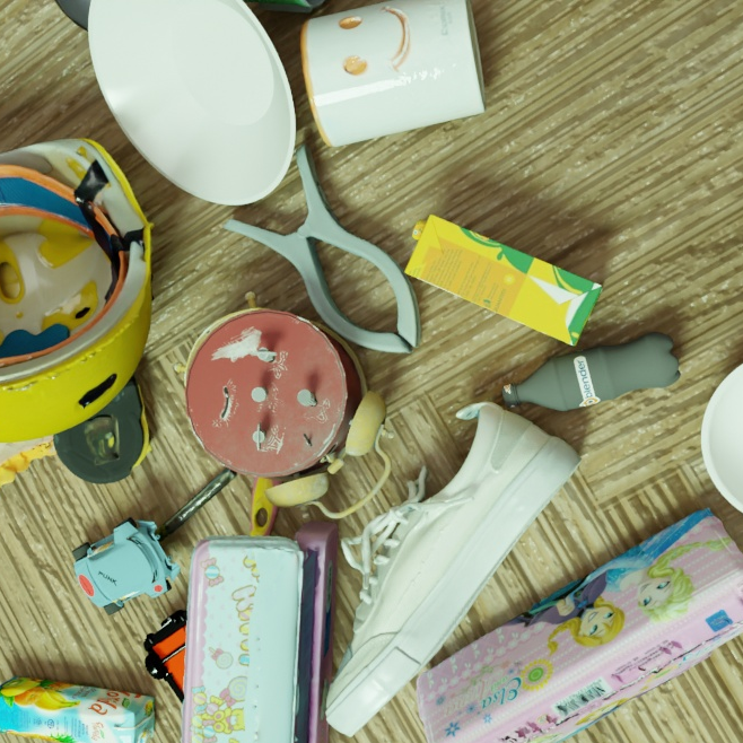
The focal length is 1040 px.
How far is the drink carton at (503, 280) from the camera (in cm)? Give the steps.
Opposite edges: (412, 237), (591, 314)
True span ≈ 12.6 cm
Span in pixels = √((591 - 412)² + (314 - 237)²) = 195 px
Distance = focal length · true span / span in pixels = 1040 · 12.6 / 195 = 67.2 cm
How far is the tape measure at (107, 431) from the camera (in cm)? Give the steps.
Opposite edges: (59, 460), (142, 398)
True span ≈ 7.5 cm
Span in pixels = √((142 - 59)² + (460 - 398)²) = 104 px
Distance = focal length · true span / span in pixels = 1040 · 7.5 / 104 = 75.0 cm
